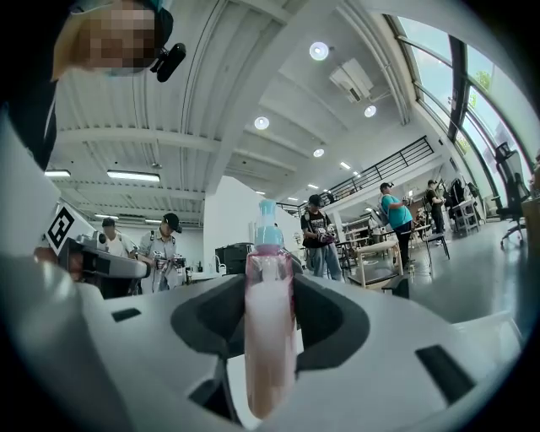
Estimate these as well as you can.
depth order the point at (225, 216) vs the upright pink bottle located at (268, 330) - farther ... the point at (225, 216)
larger camera distance the point at (204, 243) or the point at (289, 299) ... the point at (204, 243)
the point at (175, 197) z-depth ... 2.9 m
further back: the point at (217, 282) or the point at (364, 134) ... the point at (364, 134)
the point at (225, 216) ↔ the upright pink bottle located at (268, 330) distance ... 3.5 m
dist the point at (259, 287) to the point at (175, 197) ... 3.8 m
the point at (259, 287) z distance from camera ... 0.1 m
